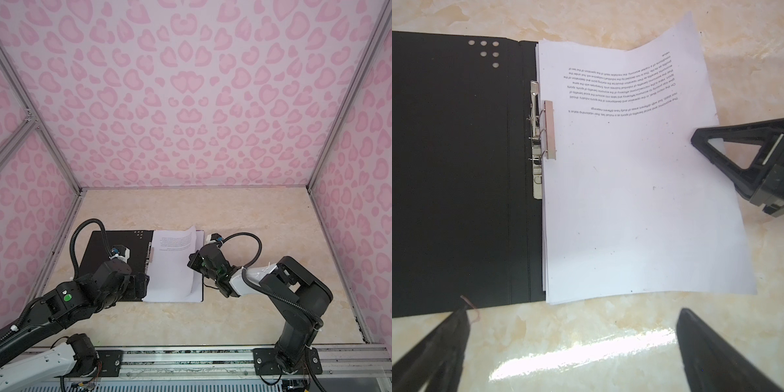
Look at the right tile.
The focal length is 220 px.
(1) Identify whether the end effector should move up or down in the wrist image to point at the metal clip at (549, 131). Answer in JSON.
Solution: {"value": "up"}
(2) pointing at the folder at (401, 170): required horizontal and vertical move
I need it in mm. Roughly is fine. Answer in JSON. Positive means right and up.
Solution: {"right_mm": -181, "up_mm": 5}
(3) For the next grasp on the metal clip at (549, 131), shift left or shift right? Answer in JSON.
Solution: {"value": "left"}
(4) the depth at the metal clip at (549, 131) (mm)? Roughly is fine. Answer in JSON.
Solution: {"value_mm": 260}
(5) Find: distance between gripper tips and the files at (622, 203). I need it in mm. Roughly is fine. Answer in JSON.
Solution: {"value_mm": 191}
